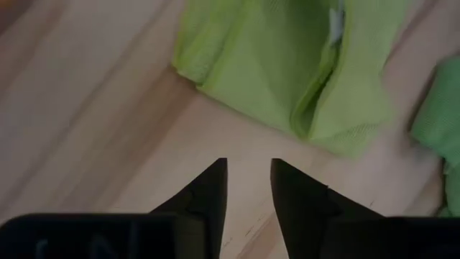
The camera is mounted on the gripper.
Prompt: Find the gripper displacement, left-right and up-down in the camera view, that aligns it with the lime green towel seen at (259, 55). Tell me briefly.
Response: 0.9 centimeters right and 5.0 centimeters up, roughly.

Prompt: How much more forward travel do the fingers need to be level with the lime green towel seen at (259, 55)? Tell me briefly.
Response: Close to 7.4 centimeters.

